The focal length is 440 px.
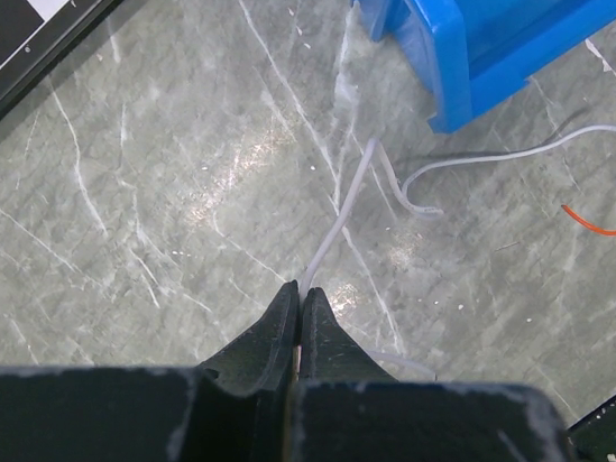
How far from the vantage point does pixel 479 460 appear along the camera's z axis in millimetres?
29

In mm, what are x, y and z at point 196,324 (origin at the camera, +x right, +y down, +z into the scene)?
(-73, 61, 288)

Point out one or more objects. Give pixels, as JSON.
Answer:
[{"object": "white cable", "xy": [348, 196]}, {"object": "three-compartment blue bin", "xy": [505, 39]}]

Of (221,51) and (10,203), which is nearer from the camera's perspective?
(221,51)

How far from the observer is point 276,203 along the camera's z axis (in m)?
0.267

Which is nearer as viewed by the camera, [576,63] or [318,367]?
[318,367]

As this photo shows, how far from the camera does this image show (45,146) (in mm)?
271

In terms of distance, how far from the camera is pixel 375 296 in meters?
0.275

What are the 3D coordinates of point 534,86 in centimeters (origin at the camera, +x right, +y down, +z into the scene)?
(12.7, -8.1, 24.1)

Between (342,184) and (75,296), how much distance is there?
0.189m

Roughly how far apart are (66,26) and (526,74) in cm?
23.1

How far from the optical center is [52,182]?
275mm

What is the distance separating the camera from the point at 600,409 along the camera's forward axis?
0.278 meters

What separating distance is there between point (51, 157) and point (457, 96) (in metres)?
0.237

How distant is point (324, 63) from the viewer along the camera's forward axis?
0.248 meters

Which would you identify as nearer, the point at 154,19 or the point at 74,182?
the point at 154,19

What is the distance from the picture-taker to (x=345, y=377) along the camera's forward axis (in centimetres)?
7.6

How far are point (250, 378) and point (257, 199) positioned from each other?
200mm
